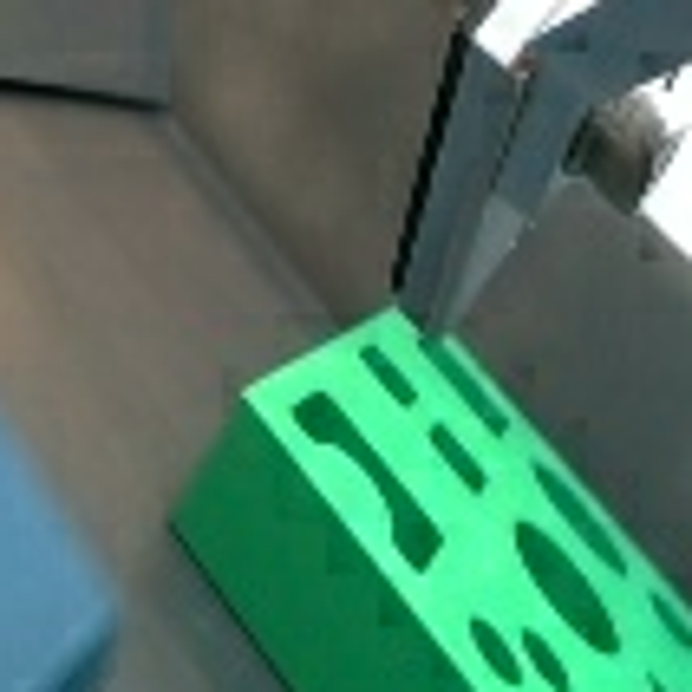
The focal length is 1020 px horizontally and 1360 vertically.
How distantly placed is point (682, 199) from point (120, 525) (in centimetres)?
47.4

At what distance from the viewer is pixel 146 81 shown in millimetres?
620

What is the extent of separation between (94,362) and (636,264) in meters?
0.32

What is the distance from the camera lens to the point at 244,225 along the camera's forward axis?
2.017 ft

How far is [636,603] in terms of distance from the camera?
500 mm

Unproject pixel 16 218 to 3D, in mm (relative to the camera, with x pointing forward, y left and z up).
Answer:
(431, 144, 41)

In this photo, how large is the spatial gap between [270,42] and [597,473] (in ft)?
0.86

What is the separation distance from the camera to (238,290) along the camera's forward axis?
55.3 centimetres

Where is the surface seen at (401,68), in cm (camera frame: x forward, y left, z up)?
(60.8, -3.2, 12.3)

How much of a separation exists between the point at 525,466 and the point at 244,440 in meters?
0.19

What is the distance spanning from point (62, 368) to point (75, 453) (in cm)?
3.6

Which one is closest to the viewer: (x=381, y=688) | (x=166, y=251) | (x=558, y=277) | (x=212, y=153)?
(x=381, y=688)

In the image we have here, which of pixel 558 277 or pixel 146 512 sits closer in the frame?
pixel 146 512

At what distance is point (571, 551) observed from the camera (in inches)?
19.04

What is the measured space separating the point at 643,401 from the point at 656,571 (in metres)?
0.07

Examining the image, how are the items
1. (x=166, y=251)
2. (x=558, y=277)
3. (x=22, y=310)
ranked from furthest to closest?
(x=558, y=277) → (x=166, y=251) → (x=22, y=310)

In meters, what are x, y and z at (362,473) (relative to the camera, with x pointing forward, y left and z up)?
(0.385, -0.005, -0.034)

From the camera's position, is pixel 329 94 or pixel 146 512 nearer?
pixel 146 512

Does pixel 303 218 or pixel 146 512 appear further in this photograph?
pixel 303 218

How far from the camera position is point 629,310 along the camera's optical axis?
0.59 metres

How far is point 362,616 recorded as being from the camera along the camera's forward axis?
0.35m

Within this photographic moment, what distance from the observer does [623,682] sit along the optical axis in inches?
17.05

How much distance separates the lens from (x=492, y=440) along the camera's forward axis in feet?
1.67
